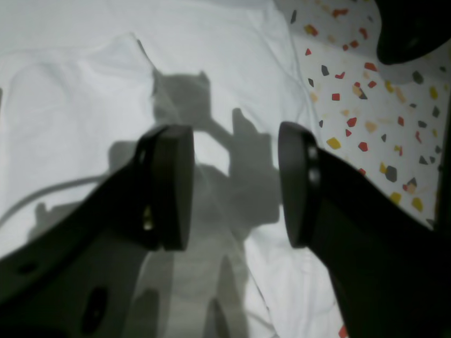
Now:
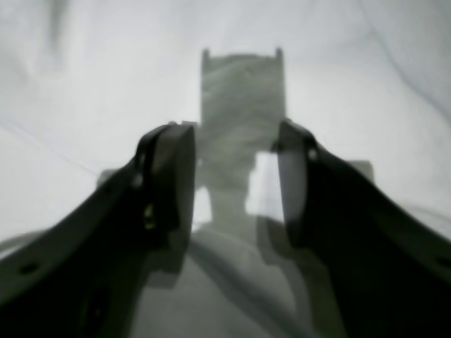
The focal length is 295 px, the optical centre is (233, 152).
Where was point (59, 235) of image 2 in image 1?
on the gripper
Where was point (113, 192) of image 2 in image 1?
on the gripper
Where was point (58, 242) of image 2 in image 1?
on the gripper
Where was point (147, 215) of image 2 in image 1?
on the gripper
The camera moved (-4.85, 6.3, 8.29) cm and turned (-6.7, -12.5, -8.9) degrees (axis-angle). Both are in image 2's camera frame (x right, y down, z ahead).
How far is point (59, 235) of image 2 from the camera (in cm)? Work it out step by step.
In image 1: it moves with the camera, so can't triangulate
Depth ≈ 6.4 cm
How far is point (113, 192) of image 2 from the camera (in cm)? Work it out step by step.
In image 1: it moves with the camera, so can't triangulate
Depth ≈ 7.8 cm
